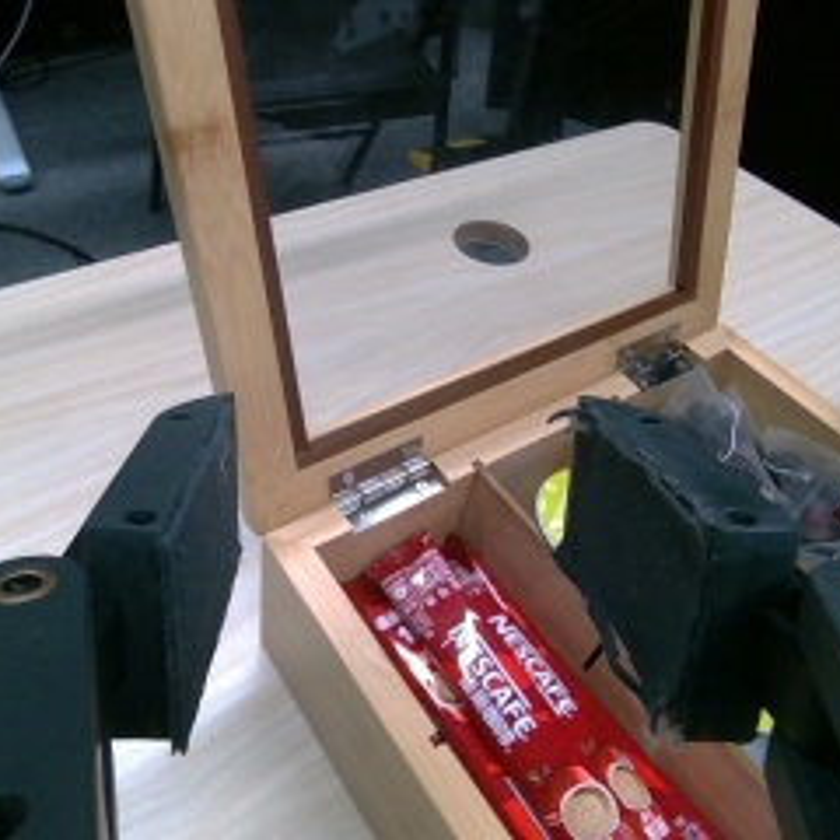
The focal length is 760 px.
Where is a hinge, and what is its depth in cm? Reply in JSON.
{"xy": [376, 488], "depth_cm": 25.6}
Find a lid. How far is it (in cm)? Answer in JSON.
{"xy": [383, 246], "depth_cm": 23.5}
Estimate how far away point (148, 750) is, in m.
0.26
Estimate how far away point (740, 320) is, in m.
0.46
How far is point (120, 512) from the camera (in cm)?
7.7
